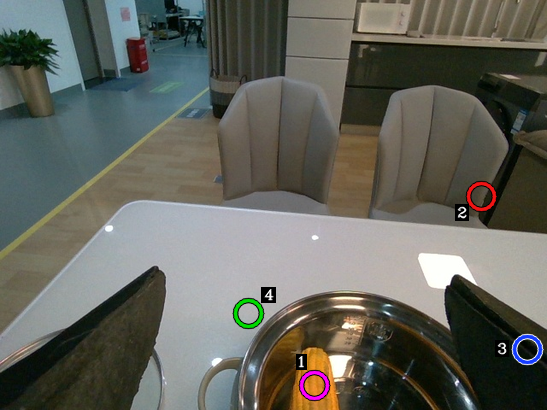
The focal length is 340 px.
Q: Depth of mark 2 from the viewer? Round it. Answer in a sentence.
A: The estimated depth of mark 2 from the camera is 128 cm.
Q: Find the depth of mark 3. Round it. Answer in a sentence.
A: The distance between the lens and mark 3 is 7 cm.
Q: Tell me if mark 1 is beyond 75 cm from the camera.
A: No.
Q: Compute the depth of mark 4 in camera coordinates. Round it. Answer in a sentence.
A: From the viewpoint of this photo, mark 4 is 55 cm away.
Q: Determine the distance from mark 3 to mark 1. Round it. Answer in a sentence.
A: A straight line from mark 3 to mark 1 would be 31 cm long.
